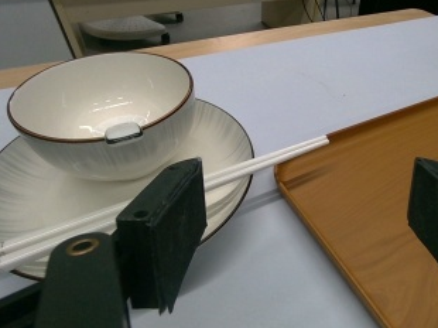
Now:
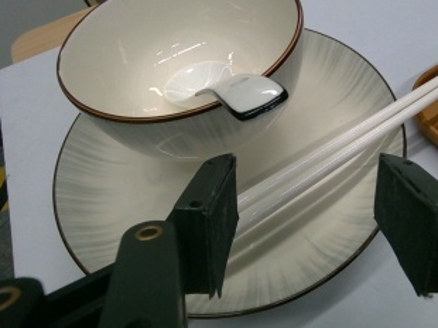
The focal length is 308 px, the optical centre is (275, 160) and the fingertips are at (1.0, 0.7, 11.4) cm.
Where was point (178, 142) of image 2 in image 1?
[94, 162]
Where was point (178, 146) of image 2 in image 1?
[93, 166]
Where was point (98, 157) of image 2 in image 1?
[23, 170]
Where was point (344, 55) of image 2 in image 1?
[233, 127]
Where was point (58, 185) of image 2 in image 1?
out of view
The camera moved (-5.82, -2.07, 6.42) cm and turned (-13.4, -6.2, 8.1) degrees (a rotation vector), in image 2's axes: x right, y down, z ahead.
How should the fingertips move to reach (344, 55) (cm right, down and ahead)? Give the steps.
In image 1: (233, 127)
Lens distortion: small
Corrected for the turn = (233, 127) rotated by (13.4, 6.2, -8.1) degrees = (256, 56)
Disparity in x = 256 - 344 = -88 px
Pixels from centre = 256 - 275 = -19 px
Depth = (focal length * move right - pixels from centre * move ahead) / disparity = (308 * (-5.82) - (-19) * 6.42) / (-88) = (-1792.56 - (-121.98)) / (-88) = -1670.58 / (-88) = 19.0 cm
Right of the camera = (x - centre x) * depth / focal length = (344 - 275) * 19.0 / 308 = 4.3 cm
Down from the camera = (y - centre y) * depth / focal length = (55 - 160) * 19.0 / 308 = -6.5 cm
From the fingertips = (right, down, depth) - fingertips = (4.3, -6.5, 19.0) - (1.0, 0.7, 11.4) = (3.3, -7.2, 7.6) cm
Between the fingers? no
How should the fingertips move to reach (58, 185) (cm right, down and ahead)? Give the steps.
In image 1: out of view, so can't triangulate
Depth: about 15.3 cm
Right of the camera = (x - centre x) * depth / focal length = (58 - 275) * 15.3 / 308 = -10.8 cm
Down from the camera = (y - centre y) * depth / focal length = (185 - 160) * 15.3 / 308 = 1.2 cm
From the fingertips = (right, down, depth) - fingertips = (-10.8, 1.2, 15.3) - (1.0, 0.7, 11.4) = (-11.8, 0.5, 3.9) cm
Between the fingers? no
